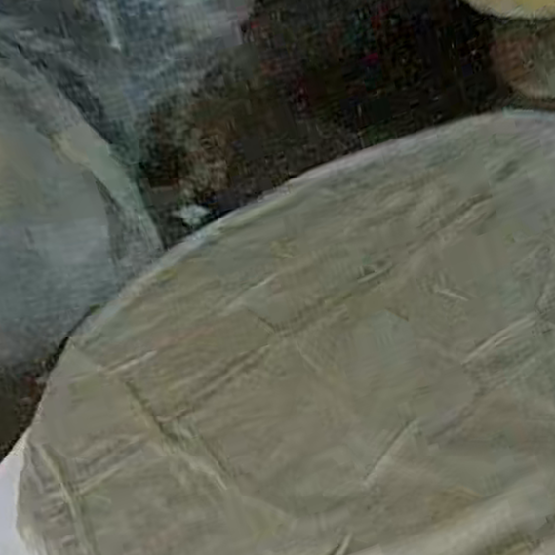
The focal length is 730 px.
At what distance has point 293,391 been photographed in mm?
615

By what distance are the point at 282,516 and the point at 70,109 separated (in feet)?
4.177

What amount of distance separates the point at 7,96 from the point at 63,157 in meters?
0.140

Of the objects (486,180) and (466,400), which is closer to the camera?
(466,400)

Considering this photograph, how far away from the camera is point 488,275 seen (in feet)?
2.039

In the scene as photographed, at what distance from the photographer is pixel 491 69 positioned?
1785 mm

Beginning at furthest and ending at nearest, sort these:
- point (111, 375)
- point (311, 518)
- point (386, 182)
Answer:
point (386, 182)
point (111, 375)
point (311, 518)

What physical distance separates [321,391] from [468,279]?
0.535 ft

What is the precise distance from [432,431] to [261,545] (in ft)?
0.464

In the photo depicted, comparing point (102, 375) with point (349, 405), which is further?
point (102, 375)

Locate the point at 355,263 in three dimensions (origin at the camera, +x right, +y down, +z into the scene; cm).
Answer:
(7.9, -1.3, 73.4)

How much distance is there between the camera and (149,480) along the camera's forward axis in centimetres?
60.3

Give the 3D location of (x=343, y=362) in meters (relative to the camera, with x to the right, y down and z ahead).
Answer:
(0.056, 0.072, 0.616)

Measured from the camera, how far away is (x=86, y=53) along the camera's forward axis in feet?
5.313

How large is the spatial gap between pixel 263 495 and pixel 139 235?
120.5 centimetres

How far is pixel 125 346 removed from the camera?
79.0 centimetres

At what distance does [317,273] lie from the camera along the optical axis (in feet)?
2.473

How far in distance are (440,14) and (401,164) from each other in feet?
3.426

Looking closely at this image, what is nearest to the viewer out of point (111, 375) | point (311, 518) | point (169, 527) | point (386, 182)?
point (311, 518)

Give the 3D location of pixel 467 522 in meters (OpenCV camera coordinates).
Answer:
(0.116, 0.151, 0.427)

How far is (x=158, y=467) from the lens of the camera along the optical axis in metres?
0.609

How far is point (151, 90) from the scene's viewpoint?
5.498 feet

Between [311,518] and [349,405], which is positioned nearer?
[311,518]
